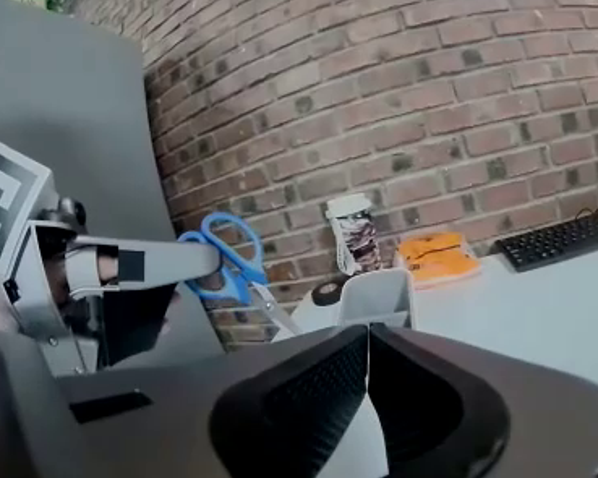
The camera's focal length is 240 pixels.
<question>Next: the scissors @ (x=227, y=256) or the container @ (x=375, y=294), which is closer to the camera?</question>
<answer>The scissors is closer.</answer>
<question>Q: distance between the scissors @ (x=227, y=256) and point (x=418, y=264) (centimeters)? A rough figure will do.</question>
<answer>It's about 33 cm.</answer>
<question>Give me the direct distance from the container @ (x=375, y=294) to point (x=540, y=320). (Unit: centimeters) A rough figure will do.</question>
<answer>22 cm or so.</answer>
<question>What's the depth to point (x=540, y=320) (centimeters)? A rough figure will do.</question>
<answer>The depth is 20 cm.</answer>
<question>From the camera, how far is point (x=418, y=264) (centimeters)? A rough figure will do.</question>
<answer>Close to 40 cm.</answer>
<question>Check whether the distance from the camera to point (x=506, y=329) exceeds 40 cm. Answer yes or no.</question>
<answer>no</answer>
<question>How far away from the viewer does point (x=276, y=128) sit (centimeters)? A rough figure will do.</question>
<answer>Around 52 cm.</answer>
